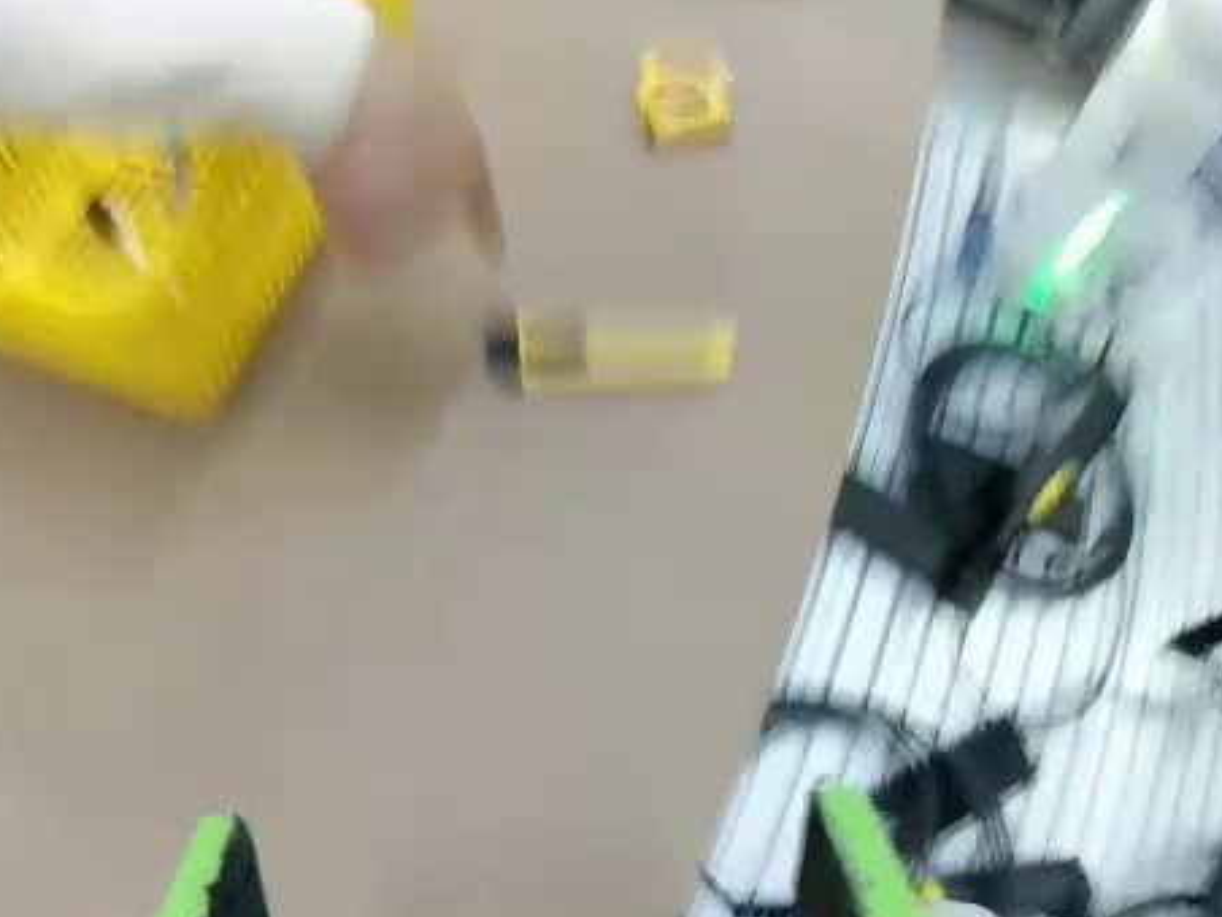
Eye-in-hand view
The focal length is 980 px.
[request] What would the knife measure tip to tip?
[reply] 0.15m.
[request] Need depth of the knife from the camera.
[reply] 0.56m.
